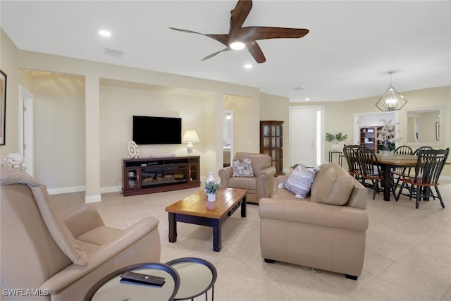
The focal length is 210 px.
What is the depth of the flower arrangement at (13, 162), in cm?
220.1
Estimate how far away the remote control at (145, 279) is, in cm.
110.3
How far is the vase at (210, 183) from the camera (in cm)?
274.2
